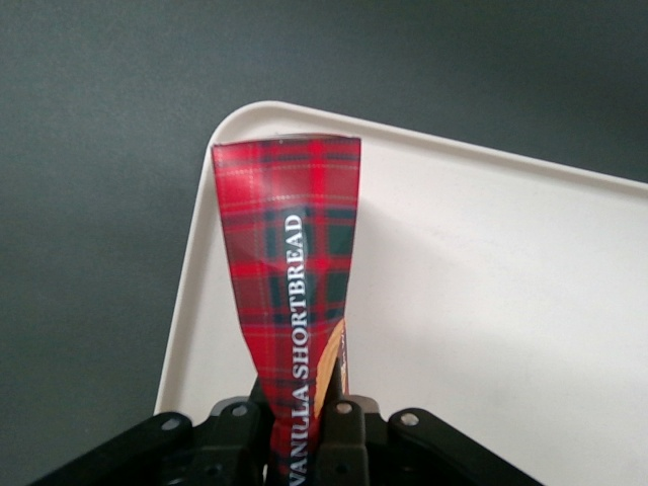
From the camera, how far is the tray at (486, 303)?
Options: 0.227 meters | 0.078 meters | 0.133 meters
0.227 meters
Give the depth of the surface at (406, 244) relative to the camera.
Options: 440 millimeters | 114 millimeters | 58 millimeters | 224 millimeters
224 millimeters
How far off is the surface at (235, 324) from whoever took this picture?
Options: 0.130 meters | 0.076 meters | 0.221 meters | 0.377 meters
0.221 meters
